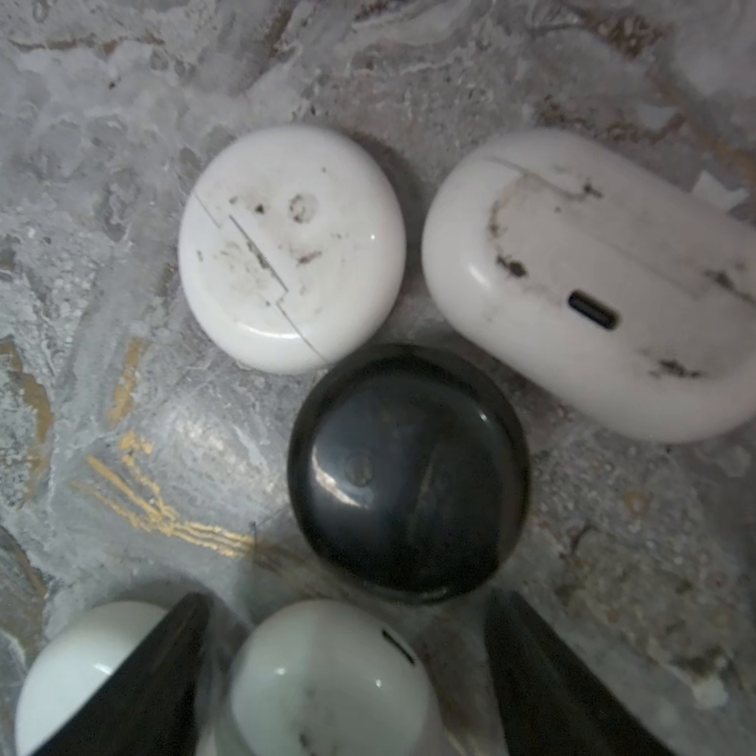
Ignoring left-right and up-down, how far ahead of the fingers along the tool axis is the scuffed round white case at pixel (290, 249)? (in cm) 2.2 centimeters
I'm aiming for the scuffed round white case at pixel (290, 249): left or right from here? left
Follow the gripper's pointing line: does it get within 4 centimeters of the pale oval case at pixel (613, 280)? no
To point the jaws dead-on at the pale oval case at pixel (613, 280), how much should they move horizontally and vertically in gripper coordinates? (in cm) right: 4.2 centimeters, up: 6.9 centimeters
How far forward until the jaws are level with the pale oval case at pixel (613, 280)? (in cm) 0.7 centimeters
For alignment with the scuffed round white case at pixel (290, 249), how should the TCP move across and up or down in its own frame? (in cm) left: 1.3 centimeters, up: 7.1 centimeters
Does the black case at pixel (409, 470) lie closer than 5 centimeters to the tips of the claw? yes
